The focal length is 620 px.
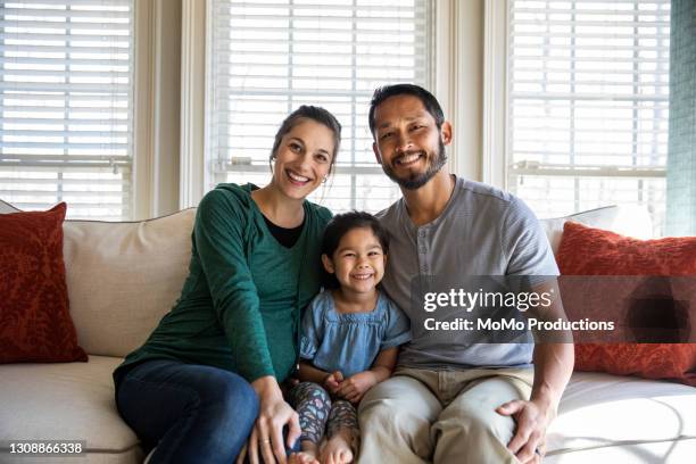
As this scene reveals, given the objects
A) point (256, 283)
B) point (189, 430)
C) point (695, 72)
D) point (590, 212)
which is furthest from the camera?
point (695, 72)

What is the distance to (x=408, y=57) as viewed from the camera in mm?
2795

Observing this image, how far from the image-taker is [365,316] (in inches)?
67.6

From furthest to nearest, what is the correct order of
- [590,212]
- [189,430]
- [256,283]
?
[590,212]
[256,283]
[189,430]

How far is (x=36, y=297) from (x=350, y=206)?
1363 mm

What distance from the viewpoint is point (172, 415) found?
4.46 ft

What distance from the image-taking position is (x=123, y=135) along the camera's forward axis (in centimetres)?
279

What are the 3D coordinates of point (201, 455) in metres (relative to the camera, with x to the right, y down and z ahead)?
(-0.30, 0.45, 1.25)

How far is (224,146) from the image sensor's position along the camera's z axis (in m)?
2.79

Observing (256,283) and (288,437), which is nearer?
(288,437)

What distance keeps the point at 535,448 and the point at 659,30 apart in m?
2.28

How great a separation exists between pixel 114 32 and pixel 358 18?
1.11m

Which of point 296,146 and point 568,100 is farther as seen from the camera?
point 568,100

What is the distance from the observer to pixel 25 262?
195 centimetres

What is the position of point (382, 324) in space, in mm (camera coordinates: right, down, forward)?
(97, 260, 1724)

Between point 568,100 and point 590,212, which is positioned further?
point 568,100

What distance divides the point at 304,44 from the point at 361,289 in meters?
1.49

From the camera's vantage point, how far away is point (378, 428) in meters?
1.39

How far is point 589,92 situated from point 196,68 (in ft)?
5.88

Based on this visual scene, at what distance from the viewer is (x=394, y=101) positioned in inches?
68.9

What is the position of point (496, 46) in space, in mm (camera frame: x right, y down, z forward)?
(676, -847, 2805)

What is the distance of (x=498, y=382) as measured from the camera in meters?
1.53

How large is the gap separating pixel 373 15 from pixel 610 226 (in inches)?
55.1
